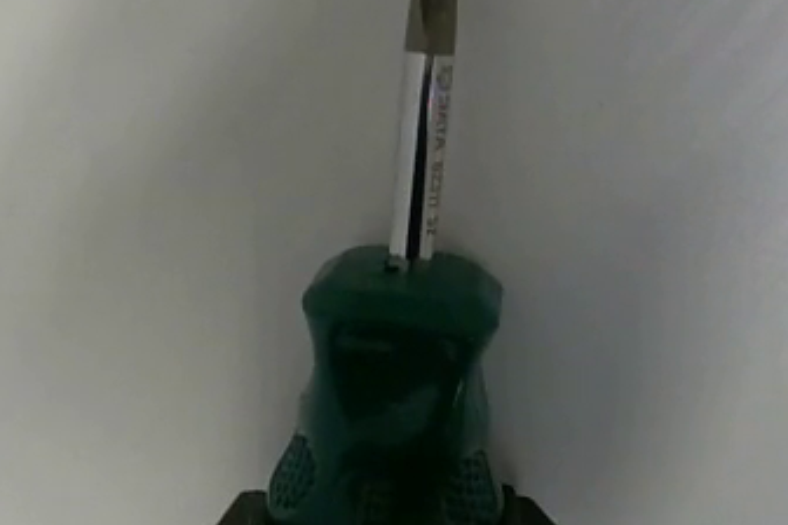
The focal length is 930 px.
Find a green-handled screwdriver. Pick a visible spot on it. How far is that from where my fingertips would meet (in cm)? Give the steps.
Where the fingertips would meet: pixel (389, 511), depth ≈ 14.9 cm
Green-handled screwdriver: pixel (385, 500), depth ≈ 12.2 cm
Ahead = object depth - fingertip depth = 12.2 - 14.9 = -2.7 cm
Right of the fingertips ≈ 0.0 cm
Down from the fingertips ≈ -0.5 cm
Total distance = sqrt(ahead^2 + right^2 + down^2) = sqrt((-2.7)^2 + 0.0^2 + (-0.5)^2) = 2.7 cm
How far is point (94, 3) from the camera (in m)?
0.118
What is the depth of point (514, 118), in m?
0.118
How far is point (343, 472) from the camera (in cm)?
12.2
